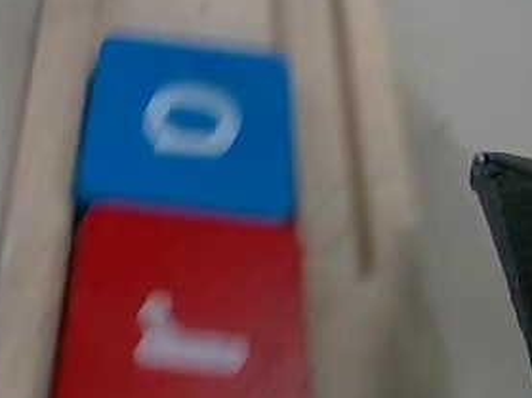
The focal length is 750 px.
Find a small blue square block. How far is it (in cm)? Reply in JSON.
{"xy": [189, 126], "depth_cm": 11.5}
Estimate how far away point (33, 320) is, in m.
0.106
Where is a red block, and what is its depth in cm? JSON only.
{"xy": [182, 334], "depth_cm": 9.8}
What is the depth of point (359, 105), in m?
0.133
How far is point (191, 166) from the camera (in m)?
0.111
